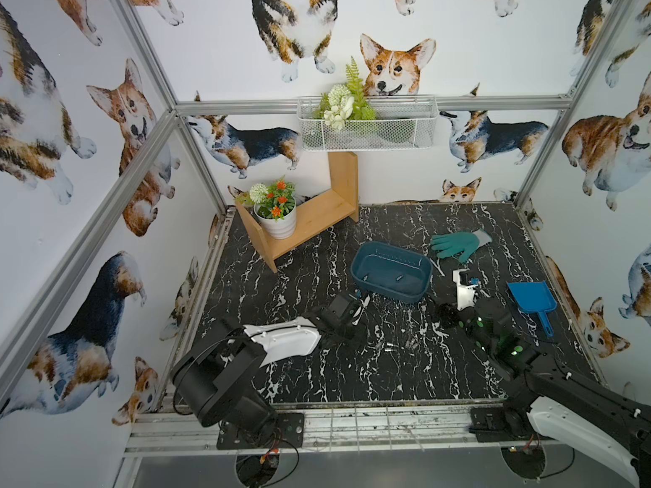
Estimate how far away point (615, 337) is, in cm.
83.3
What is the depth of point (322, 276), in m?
1.04
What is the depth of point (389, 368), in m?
0.85
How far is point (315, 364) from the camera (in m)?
0.86
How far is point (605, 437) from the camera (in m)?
0.52
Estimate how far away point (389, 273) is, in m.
1.04
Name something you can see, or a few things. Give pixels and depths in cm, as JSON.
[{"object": "teal plastic storage box", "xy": [393, 272], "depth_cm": 105.3}, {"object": "blue plastic dustpan", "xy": [532, 297], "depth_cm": 97.8}, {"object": "white pot with flowers", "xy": [275, 206], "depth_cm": 94.1}, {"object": "green work glove", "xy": [447, 245], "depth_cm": 109.8}, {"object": "wooden shelf", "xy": [316, 215], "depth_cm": 113.8}]
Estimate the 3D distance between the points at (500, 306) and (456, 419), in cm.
34.3
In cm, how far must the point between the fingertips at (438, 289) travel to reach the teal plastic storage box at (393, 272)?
24.0
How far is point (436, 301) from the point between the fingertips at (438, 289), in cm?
9.9
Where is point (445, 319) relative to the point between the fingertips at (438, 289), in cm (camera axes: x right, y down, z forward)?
-0.7, 5.3, -9.4
